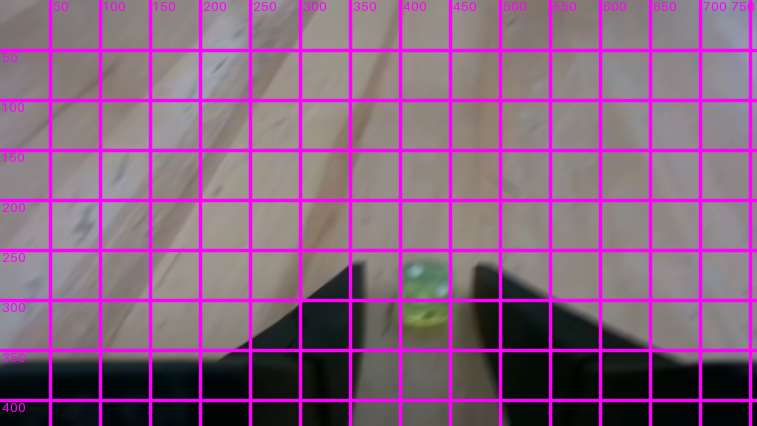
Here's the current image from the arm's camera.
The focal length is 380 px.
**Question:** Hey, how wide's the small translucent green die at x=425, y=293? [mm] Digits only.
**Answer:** 15

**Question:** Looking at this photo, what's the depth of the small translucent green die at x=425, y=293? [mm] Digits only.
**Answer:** 101

